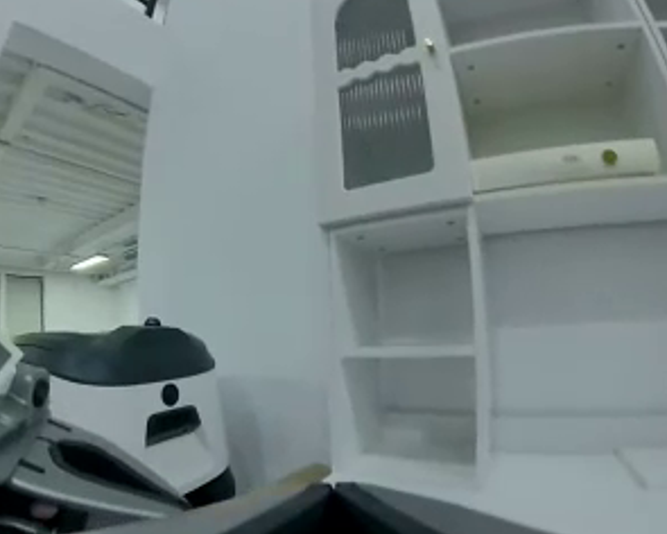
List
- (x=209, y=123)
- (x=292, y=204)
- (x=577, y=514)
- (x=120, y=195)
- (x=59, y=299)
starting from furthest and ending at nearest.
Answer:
(x=59, y=299), (x=120, y=195), (x=209, y=123), (x=292, y=204), (x=577, y=514)

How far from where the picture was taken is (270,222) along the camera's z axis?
107.1 centimetres

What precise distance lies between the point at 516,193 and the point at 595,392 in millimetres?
471

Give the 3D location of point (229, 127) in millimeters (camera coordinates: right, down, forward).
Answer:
(-383, -525, 1233)

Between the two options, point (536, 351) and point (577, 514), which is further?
point (536, 351)

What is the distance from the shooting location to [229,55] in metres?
1.31

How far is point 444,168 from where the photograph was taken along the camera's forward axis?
0.58 m

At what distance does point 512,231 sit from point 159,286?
1298 millimetres

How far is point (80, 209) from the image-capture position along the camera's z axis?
3.22 meters

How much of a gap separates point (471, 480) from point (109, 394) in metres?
0.72

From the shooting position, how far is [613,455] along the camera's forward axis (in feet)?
1.71

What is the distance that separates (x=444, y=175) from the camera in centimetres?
57.8

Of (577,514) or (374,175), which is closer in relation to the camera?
(577,514)

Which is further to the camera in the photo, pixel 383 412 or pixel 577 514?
pixel 383 412

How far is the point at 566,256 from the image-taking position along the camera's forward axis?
26.58 inches

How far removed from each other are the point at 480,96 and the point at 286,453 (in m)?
1.09

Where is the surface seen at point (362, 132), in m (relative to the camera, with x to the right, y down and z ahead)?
(0.058, -0.269, 0.672)

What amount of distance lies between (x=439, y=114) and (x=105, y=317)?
6.89 meters

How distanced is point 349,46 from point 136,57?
4.738 feet

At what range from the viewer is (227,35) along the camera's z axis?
4.416 feet

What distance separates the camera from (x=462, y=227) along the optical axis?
646mm

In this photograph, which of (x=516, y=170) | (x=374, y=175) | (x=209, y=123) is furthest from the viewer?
(x=209, y=123)

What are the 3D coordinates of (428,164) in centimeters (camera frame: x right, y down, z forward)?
(16.8, -18.5, 59.8)
